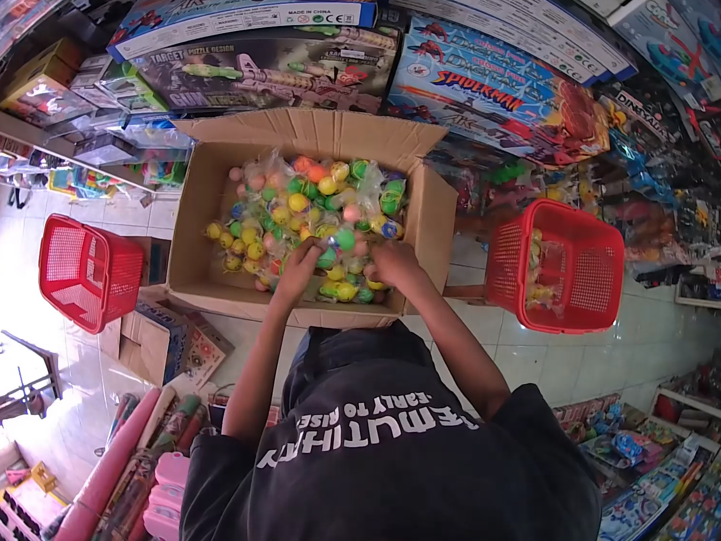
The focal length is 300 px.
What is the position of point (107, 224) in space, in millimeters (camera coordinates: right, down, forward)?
(-1516, -279, 1279)

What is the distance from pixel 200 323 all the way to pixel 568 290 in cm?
151.7

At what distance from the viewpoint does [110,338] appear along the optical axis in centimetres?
94.6

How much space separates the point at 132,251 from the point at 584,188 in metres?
1.496

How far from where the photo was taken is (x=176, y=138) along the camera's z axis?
707 millimetres

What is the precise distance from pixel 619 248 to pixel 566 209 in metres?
0.232

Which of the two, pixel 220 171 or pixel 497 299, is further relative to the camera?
pixel 497 299

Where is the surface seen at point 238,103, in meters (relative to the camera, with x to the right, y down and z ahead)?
(-0.233, -0.325, 0.471)

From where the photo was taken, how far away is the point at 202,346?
4.004 ft

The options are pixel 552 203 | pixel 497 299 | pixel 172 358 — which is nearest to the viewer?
pixel 552 203

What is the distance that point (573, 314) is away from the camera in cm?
64.6

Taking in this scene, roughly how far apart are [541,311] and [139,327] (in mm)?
1452

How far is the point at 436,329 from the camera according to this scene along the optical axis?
16.68 inches

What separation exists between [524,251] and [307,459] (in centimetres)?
54.7

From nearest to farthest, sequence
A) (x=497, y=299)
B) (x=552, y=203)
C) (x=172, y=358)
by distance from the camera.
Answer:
(x=552, y=203) < (x=497, y=299) < (x=172, y=358)

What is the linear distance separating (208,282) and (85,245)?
653 mm

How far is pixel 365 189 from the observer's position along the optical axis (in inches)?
21.88

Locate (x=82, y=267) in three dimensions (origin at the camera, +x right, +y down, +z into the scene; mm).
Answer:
(-1036, -13, 736)

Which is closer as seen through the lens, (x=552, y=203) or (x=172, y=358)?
(x=552, y=203)

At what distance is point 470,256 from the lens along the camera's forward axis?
1.528 metres

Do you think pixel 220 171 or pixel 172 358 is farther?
pixel 172 358

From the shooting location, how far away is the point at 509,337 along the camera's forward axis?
4.897 feet

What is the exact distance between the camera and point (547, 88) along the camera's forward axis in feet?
1.144
